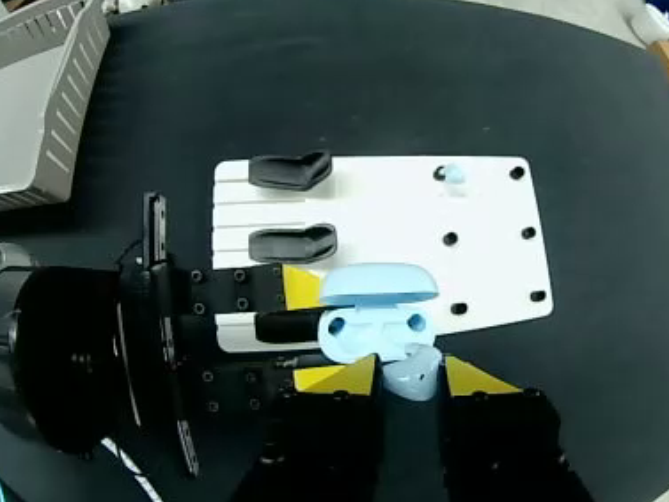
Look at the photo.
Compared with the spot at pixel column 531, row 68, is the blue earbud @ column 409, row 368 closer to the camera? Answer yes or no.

Yes.

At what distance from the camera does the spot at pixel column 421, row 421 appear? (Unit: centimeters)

Around 29.4 cm.

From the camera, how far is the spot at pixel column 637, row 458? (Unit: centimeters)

Around 28.8 cm.

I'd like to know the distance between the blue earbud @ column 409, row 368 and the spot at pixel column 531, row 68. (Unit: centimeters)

Around 41.4 cm.

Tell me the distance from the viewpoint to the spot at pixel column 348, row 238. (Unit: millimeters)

Around 310 mm.

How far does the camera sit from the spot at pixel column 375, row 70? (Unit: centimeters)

Around 34.9 cm.

